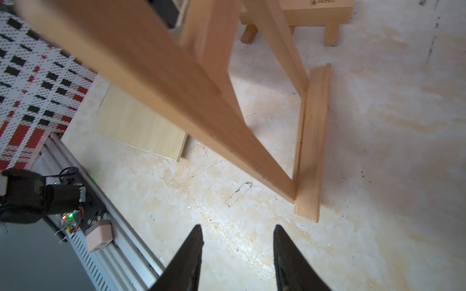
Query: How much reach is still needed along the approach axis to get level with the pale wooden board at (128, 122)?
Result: 30.6 cm more.
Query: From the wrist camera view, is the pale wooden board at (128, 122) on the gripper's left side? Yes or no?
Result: Yes
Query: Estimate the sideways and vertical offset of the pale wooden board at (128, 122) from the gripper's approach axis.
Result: Go 25.7 cm to the left and 4.6 cm down.
